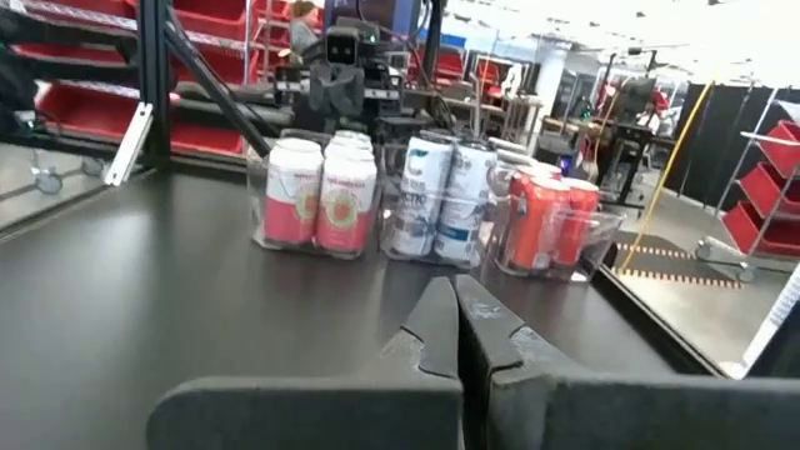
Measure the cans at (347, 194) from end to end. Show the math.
Actual size ≈ 13.3 cm
Edge pixels: (340, 251), (353, 147)
Size in the image = √((353 - 340)² + (251 - 147)²) = 105 px
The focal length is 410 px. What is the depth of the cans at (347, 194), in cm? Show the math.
Distance = focal length · actual size / size in the image = 410 · 13.3 / 105 = 51.9 cm
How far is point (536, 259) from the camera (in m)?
0.565
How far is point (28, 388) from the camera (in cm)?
25.8
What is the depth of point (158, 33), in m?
0.633
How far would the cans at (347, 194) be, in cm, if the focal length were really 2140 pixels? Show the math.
Distance = focal length · actual size / size in the image = 2140 · 13.3 / 105 = 271.1 cm
